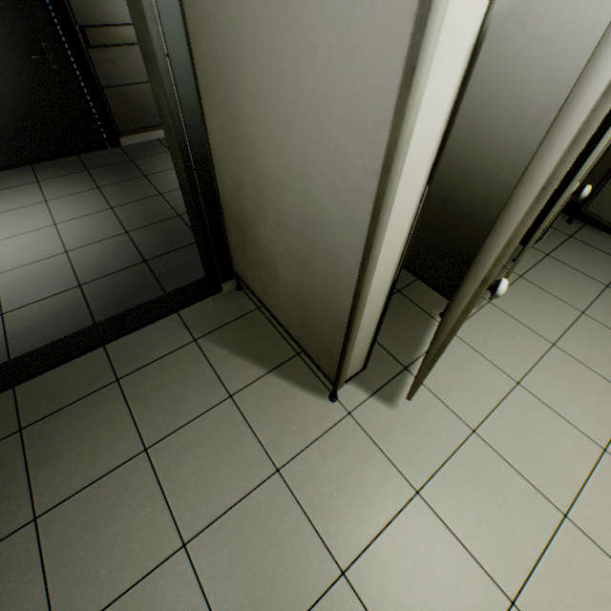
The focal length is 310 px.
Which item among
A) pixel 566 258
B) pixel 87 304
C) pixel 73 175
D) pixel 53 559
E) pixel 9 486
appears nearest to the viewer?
pixel 53 559

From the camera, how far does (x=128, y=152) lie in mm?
3963

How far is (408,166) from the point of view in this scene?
2.68 ft

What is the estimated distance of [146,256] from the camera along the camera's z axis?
8.64 ft

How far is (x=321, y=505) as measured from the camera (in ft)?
4.85

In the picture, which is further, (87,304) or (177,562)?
(87,304)

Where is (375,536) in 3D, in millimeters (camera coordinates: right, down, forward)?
(323, 1061, 1406)

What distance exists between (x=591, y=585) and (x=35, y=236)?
14.3 ft

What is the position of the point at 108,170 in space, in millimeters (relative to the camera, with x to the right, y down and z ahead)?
(-2338, -1602, 3623)

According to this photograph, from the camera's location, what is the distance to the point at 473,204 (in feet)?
5.69

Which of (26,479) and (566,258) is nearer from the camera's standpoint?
(26,479)

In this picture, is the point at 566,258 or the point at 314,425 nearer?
the point at 314,425

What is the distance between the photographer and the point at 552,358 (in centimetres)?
208

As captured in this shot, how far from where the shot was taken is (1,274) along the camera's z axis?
2430 millimetres

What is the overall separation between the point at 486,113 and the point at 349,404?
5.51ft

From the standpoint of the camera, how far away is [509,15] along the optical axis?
1271mm

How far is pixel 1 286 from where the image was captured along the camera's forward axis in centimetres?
234

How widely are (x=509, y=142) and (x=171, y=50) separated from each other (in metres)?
1.58

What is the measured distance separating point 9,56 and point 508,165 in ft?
15.1

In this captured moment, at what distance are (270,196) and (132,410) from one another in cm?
143

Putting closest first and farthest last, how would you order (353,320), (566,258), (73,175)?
(353,320) → (566,258) → (73,175)

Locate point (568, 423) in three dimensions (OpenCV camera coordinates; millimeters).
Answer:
(1539, 690, 1787)

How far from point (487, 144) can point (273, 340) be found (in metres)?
1.65
